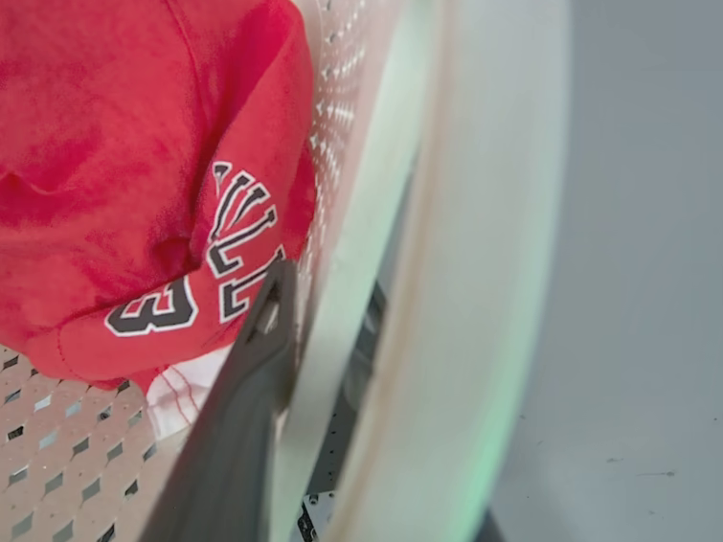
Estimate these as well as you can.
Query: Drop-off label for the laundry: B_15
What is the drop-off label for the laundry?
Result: The drop-off label for the laundry is B_15.
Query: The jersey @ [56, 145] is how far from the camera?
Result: Roughly 153 millimetres.
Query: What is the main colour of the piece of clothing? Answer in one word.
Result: Red
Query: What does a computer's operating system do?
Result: It manages the computer's hardware and lets other programs run on it.
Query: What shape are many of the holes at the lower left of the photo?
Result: Diamond-shaped
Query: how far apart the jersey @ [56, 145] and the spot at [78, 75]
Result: Estimated: 25 millimetres.
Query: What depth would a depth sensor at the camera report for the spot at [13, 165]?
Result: I'd say 151 millimetres.
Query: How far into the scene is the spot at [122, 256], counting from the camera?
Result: I'd estimate 161 millimetres.
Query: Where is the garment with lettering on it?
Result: The garment is inside a basket with holes in its sides.
